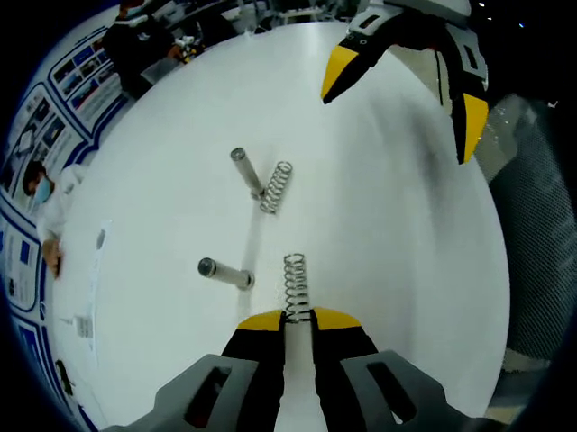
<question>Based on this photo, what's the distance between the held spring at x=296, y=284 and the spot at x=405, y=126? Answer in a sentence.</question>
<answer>That's roughly 22.6 cm.</answer>
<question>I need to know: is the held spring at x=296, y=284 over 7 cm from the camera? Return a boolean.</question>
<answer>True</answer>
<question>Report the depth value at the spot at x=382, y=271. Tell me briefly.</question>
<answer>Depth: 13.3 cm.</answer>
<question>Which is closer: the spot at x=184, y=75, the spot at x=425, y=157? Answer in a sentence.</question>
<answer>Pretty sure it's the spot at x=425, y=157.</answer>
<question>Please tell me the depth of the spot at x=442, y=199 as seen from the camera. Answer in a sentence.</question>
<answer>I'd estimate 14.7 cm.</answer>
